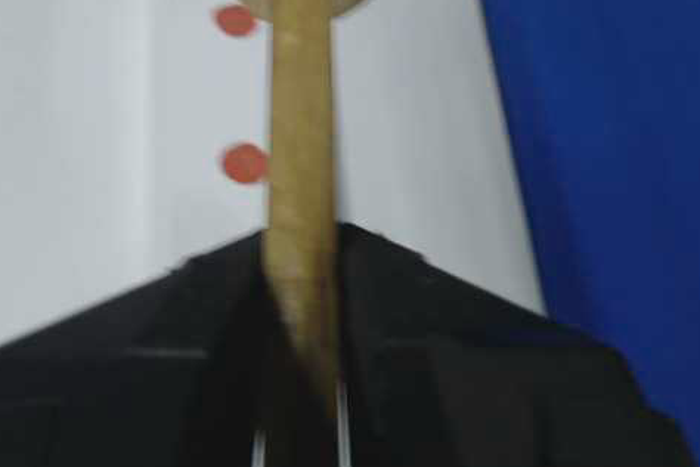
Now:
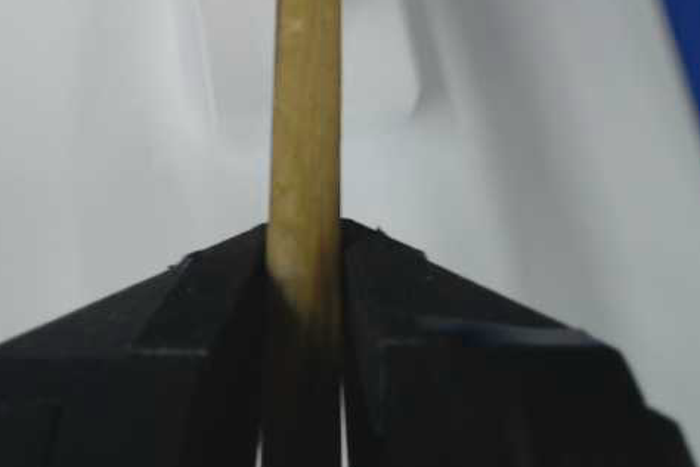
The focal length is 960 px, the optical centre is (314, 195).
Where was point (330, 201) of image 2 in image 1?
moved
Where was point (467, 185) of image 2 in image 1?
out of view
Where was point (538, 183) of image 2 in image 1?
out of view
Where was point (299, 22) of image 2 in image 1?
moved
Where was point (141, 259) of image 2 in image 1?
out of view
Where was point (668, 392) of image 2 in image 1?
out of view
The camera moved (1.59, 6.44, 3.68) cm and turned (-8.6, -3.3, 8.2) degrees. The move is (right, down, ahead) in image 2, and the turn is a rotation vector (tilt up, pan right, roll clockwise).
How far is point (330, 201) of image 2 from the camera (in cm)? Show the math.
Same point in image 1: it moved, so can't triangulate
Estimated depth ~ 13.6 cm
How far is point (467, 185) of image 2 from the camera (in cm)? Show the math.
Same point in image 1: out of view, so can't triangulate
Estimated depth ~ 27.7 cm
